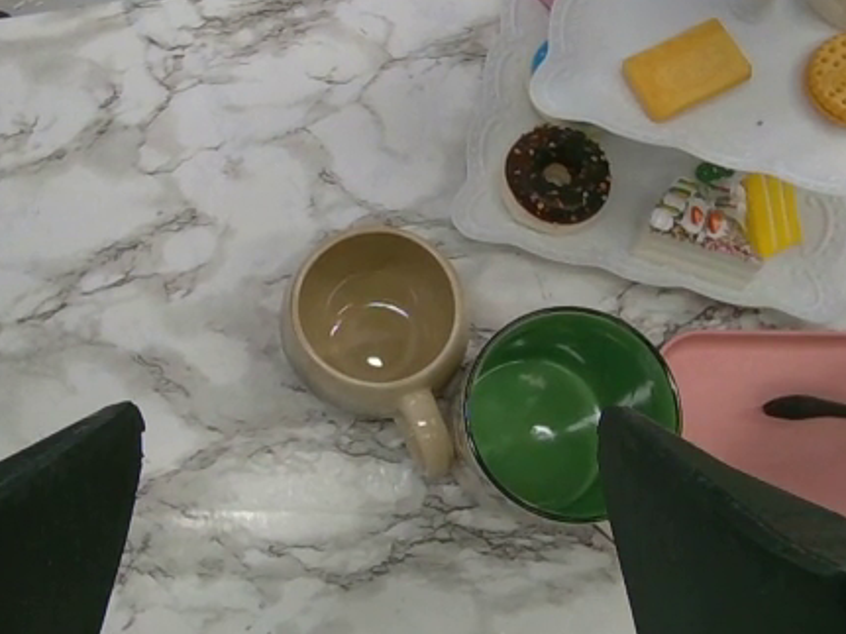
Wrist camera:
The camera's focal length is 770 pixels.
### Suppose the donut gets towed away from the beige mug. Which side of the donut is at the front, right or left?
right

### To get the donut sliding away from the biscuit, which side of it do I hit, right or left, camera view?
right

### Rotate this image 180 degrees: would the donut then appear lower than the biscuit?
no

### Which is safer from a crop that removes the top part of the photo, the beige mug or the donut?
the beige mug

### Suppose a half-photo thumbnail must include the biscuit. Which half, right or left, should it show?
right

